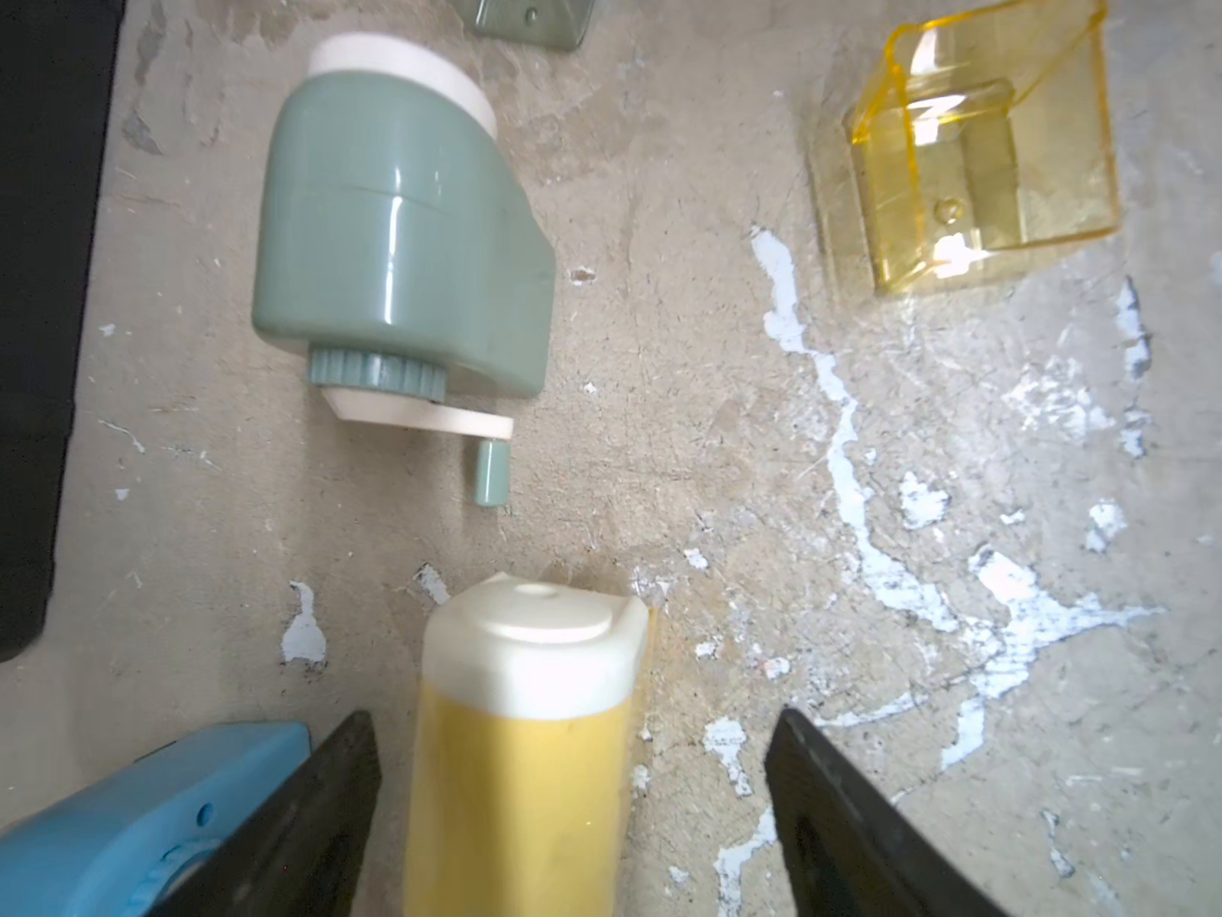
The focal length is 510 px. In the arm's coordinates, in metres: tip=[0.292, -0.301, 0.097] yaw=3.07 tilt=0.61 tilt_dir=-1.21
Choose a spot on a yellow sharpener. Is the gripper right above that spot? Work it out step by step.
Yellow sharpener: at (526, 715)
Where the gripper would land: (580, 740)
Gap right in the picture ≈ -0.009 m
Gap up in the picture ≈ 0.005 m
Picture right, in the arm's axes = (cos(yaw), sin(yaw)) = (cos(3.07), sin(3.07)) = (-0.997, 0.072)
Picture up, in the arm's axes = (-sin(yaw), cos(yaw)) = (-0.072, -0.997)
Move = gap right × picture right + gap up × picture up = -0.009 × (-0.997, 0.072) + 0.005 × (-0.072, -0.997) = (0.009, -0.006) m
Goal = tip + move = (0.292, -0.301) + (0.009, -0.006) = (0.301, -0.307) m
Length of the move = √(0.009² + (-0.006)²) = 0.011 m
Lined up (within 0.02 m)? 0.011 < 0.02, so yes
